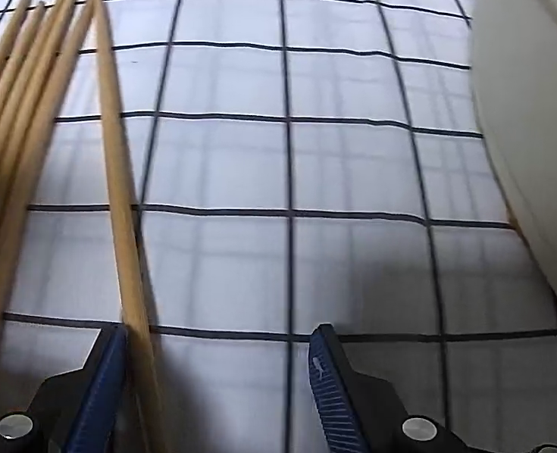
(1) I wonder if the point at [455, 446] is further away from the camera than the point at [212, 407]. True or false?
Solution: False
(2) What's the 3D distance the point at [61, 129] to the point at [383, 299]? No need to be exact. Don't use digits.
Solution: Thirteen centimetres
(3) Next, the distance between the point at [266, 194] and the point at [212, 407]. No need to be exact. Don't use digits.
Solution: Seven centimetres
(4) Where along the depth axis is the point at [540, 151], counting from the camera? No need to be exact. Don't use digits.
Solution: Twelve centimetres
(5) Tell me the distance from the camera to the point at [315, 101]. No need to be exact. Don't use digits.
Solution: Seventeen centimetres
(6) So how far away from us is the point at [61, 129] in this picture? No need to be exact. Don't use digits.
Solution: Sixteen centimetres
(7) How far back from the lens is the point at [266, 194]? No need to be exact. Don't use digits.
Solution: Fifteen centimetres
